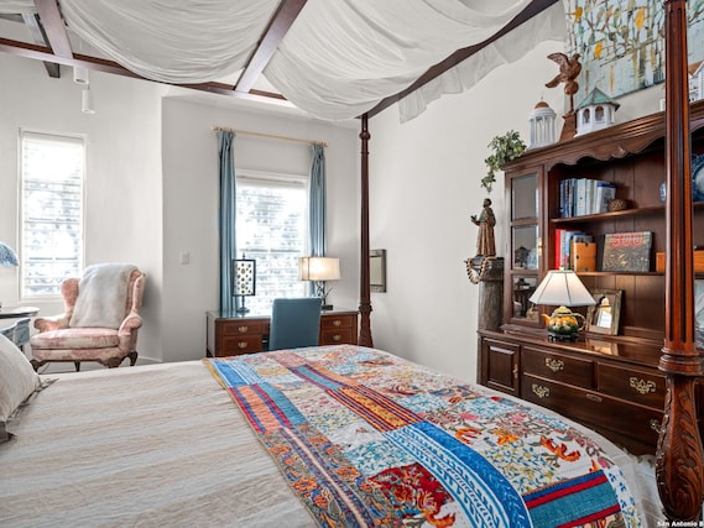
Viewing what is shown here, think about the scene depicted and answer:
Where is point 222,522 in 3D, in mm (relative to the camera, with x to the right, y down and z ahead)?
(-245, 489, 841)

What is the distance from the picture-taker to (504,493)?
0.96 meters

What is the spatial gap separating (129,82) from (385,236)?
328 centimetres

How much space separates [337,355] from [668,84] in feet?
5.72

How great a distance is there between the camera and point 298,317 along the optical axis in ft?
12.5

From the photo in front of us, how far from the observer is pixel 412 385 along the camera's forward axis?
169 cm

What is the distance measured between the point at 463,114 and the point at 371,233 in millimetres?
1884

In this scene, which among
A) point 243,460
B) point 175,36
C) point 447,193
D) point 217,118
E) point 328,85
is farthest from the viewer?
point 217,118

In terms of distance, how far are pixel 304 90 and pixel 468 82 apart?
87 cm

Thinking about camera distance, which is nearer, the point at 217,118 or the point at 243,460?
the point at 243,460

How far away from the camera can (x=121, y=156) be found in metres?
4.91

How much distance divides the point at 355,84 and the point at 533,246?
1.46m

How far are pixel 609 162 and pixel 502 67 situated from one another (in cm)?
122

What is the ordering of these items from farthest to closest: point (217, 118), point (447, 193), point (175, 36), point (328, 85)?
point (217, 118) → point (447, 193) → point (328, 85) → point (175, 36)

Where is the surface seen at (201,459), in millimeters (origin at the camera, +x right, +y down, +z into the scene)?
(-369, 480, 1092)

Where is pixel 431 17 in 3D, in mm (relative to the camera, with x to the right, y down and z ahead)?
(327, -1011, 1792)

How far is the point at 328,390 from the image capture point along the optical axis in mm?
1650

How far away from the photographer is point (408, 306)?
4.50m

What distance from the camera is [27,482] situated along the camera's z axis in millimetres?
992

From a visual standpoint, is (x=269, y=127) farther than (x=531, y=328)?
Yes

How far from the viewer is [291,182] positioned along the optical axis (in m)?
5.06

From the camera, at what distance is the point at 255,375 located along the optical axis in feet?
6.27

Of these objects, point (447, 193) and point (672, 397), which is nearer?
point (672, 397)
